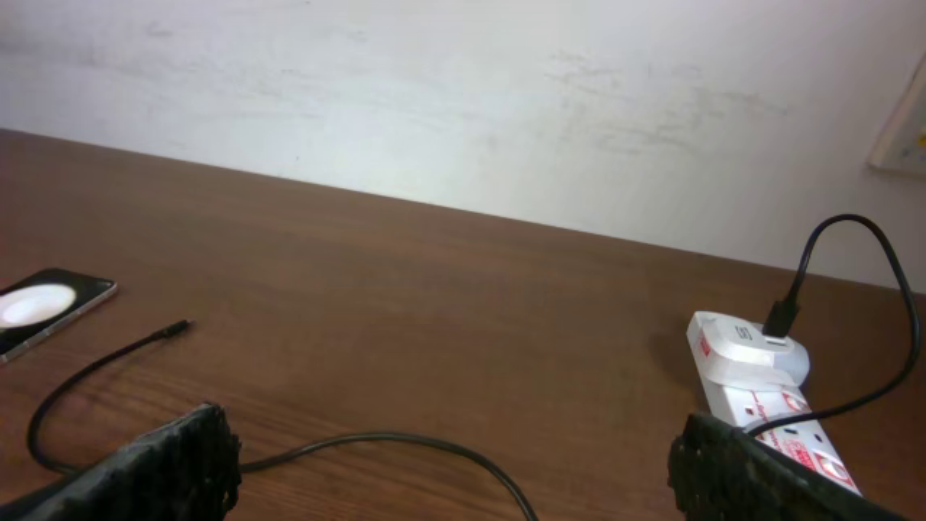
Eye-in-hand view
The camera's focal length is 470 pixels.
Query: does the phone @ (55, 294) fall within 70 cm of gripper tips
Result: Yes
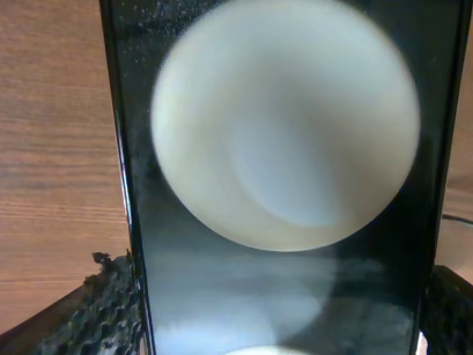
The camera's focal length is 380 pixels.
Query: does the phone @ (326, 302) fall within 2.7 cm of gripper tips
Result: Yes
